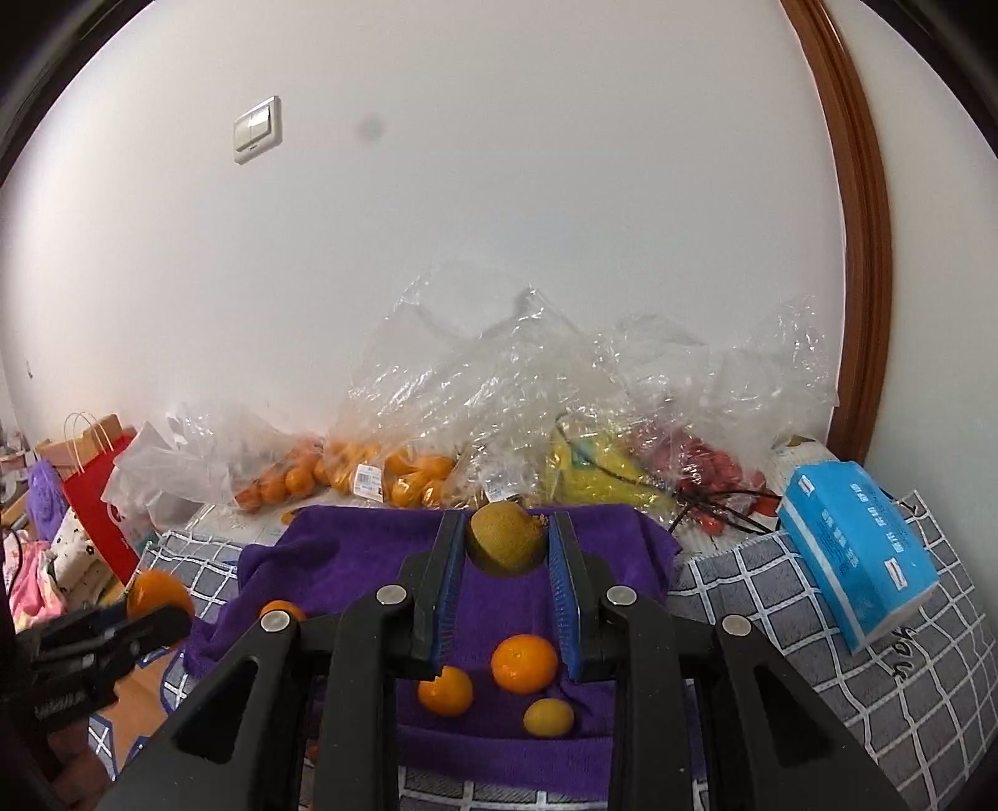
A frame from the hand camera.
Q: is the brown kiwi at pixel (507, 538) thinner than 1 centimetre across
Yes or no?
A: No
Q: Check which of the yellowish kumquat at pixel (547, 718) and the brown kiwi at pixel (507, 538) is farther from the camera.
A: The yellowish kumquat
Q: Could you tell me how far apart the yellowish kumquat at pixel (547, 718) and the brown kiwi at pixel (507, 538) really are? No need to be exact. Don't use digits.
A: Fifteen centimetres
